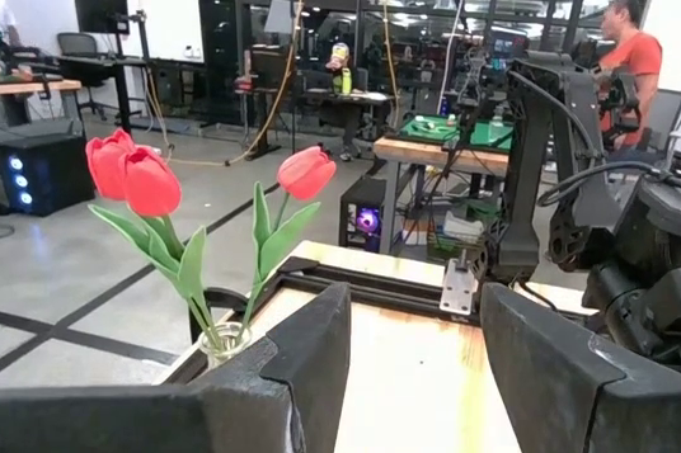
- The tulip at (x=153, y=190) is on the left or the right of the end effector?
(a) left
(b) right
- a
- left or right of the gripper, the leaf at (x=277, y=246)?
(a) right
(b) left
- b
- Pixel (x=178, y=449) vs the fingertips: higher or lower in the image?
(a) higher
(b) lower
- b
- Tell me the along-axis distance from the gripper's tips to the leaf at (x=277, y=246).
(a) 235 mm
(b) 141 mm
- a
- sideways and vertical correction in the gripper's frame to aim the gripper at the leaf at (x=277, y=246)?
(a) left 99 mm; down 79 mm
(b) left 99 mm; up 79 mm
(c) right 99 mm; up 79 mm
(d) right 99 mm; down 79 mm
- a
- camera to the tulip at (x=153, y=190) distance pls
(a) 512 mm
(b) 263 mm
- b
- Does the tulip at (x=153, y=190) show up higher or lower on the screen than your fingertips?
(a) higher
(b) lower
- a
